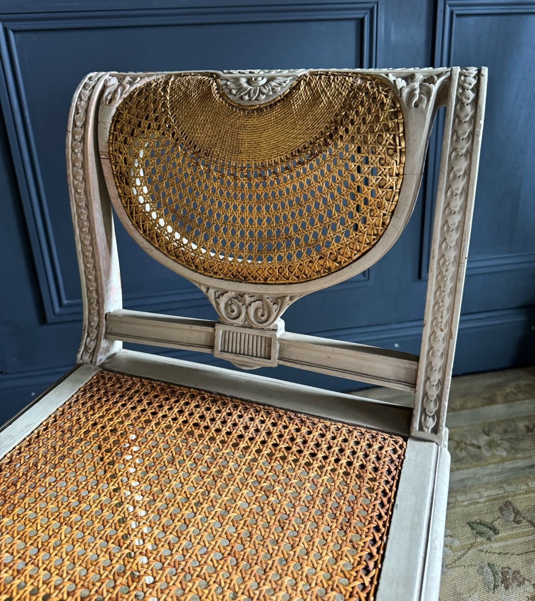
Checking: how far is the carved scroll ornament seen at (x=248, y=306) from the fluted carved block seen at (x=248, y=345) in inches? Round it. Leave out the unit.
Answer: 2
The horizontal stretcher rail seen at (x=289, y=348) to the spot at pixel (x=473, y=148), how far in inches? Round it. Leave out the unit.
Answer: 13
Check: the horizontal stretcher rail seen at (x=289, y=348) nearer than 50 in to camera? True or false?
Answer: true
